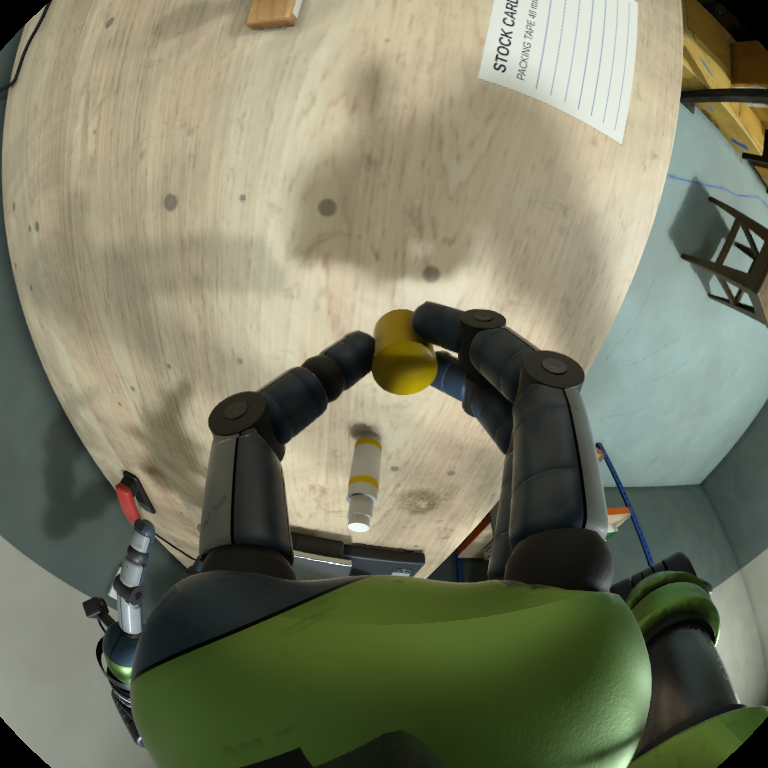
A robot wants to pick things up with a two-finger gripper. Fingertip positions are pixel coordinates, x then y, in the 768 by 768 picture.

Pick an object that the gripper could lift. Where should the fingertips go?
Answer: [[333, 488], [391, 496]]

